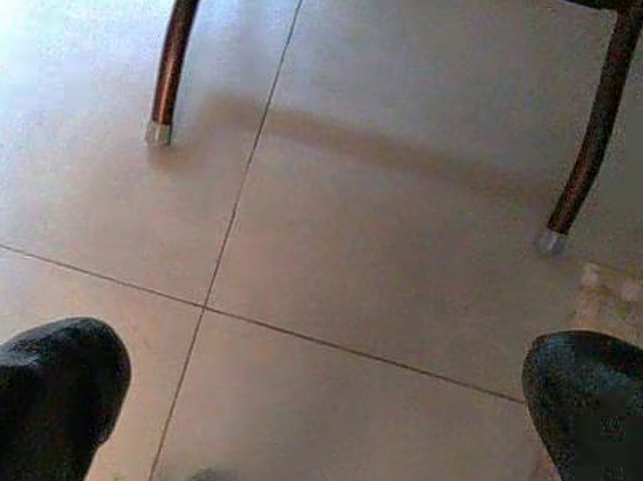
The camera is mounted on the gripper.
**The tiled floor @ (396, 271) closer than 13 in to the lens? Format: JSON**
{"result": false}

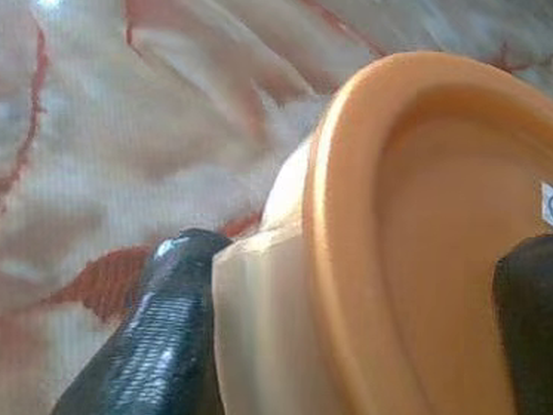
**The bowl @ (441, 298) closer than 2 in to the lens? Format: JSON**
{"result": false}

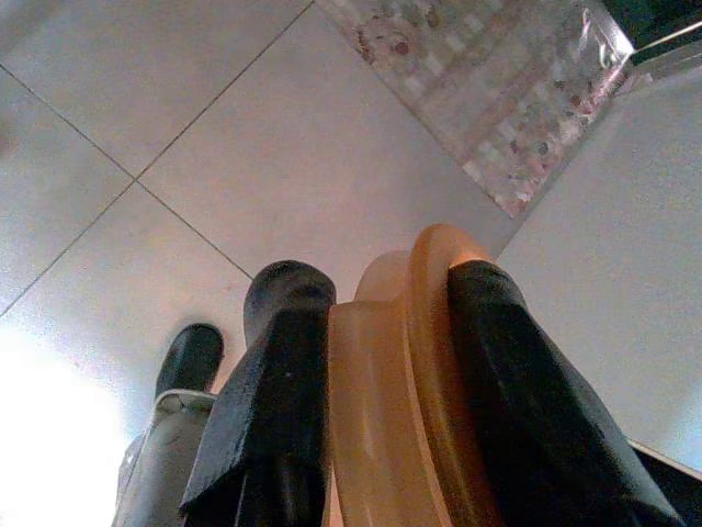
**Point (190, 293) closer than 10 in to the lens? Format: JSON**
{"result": false}

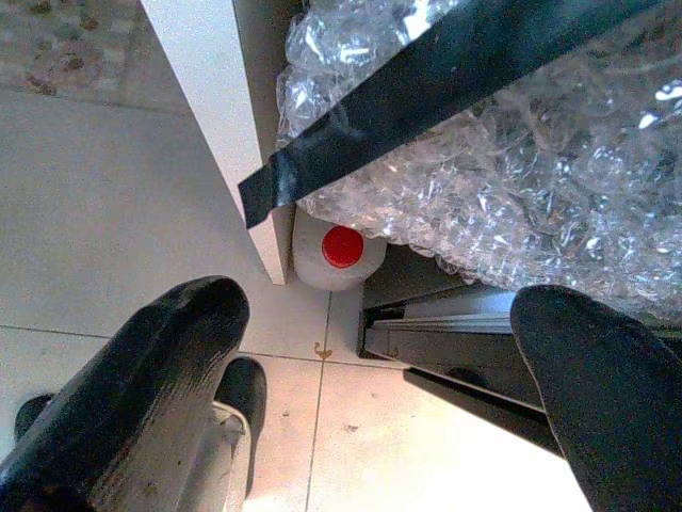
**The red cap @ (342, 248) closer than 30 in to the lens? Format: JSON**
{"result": true}

